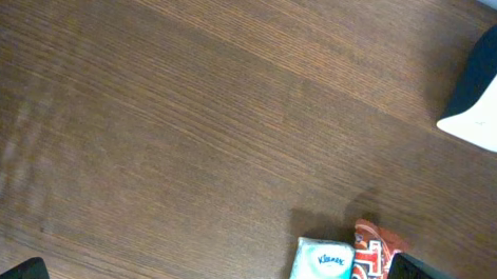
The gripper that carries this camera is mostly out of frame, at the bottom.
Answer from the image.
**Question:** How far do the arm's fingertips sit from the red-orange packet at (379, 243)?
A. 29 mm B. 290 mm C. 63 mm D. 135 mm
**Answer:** B

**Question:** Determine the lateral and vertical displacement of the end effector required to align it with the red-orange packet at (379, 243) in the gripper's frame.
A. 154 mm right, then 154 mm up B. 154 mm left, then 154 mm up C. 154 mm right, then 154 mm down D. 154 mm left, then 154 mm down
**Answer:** C

